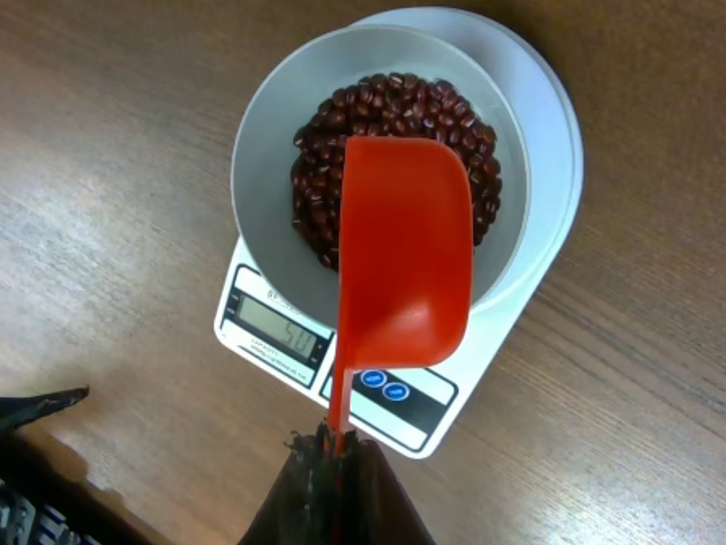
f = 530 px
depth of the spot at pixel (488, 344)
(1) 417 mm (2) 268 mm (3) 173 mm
2
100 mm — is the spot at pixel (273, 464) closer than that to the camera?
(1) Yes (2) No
2
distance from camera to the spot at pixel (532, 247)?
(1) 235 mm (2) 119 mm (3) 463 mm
1
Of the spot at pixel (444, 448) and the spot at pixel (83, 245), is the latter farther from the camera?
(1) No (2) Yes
2
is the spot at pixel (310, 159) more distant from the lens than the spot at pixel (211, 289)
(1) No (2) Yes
1
